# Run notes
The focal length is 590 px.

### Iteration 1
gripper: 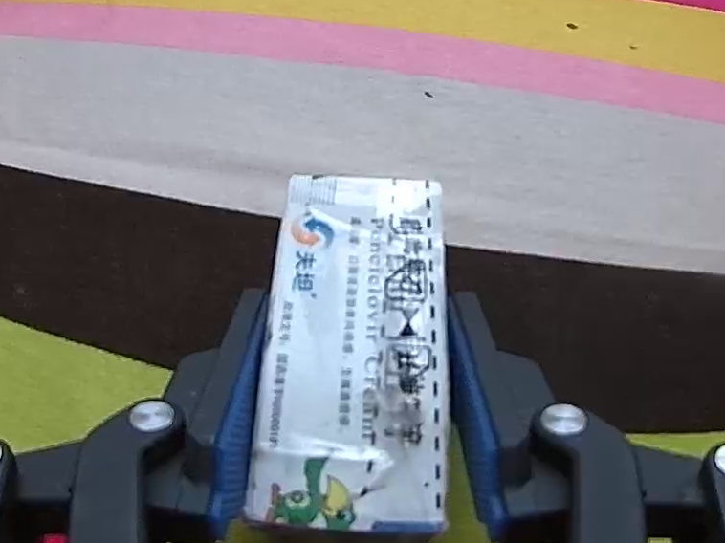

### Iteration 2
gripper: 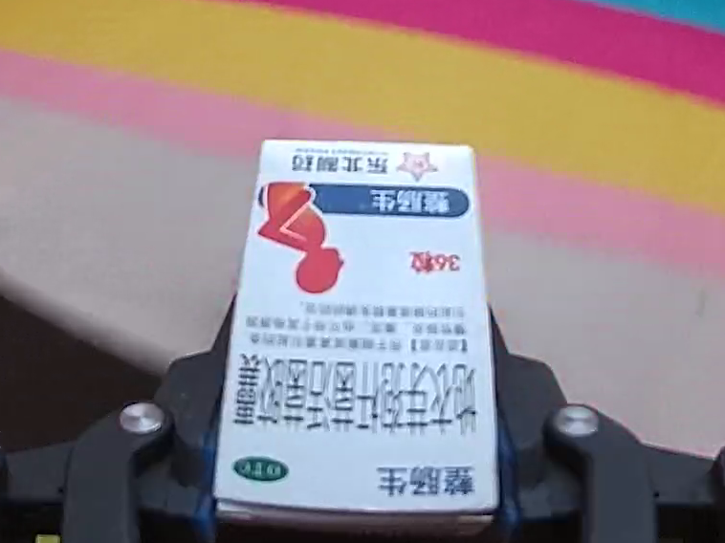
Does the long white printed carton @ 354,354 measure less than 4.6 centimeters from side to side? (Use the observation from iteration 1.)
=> Yep.
